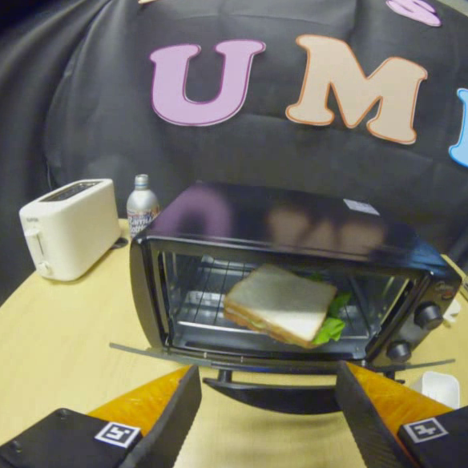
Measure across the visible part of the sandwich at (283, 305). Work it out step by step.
Actual span ≈ 12.3 cm
Opposite edges: (231, 289), (343, 324)
Span in the image = √((343 - 231)² + (324 - 289)²) = 117 px
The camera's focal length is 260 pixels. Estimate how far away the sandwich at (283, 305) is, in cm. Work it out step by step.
Distance from the camera = focal length × actual span / span in the image = 260 × 12.3 / 117 = 27.3 cm
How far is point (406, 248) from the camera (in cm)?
24.9
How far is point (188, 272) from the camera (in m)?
0.313
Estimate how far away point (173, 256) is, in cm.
24.4
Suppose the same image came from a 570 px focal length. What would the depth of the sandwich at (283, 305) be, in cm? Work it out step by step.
Distance from the camera = focal length × actual span / span in the image = 570 × 12.3 / 117 = 59.9 cm
